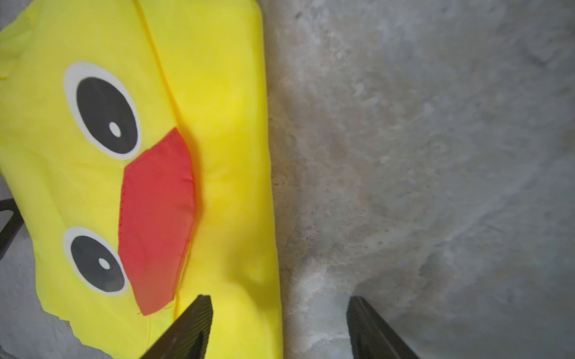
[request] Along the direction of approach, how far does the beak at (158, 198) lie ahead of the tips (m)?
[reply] Roughly 0.037 m.
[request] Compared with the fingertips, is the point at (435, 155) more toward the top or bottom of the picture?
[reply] The point at (435, 155) is closer to the top edge than the fingertips.
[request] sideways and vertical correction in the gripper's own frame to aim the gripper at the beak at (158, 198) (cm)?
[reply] Go 7.0 cm to the left and 3.1 cm up.
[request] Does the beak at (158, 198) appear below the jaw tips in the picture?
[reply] No.
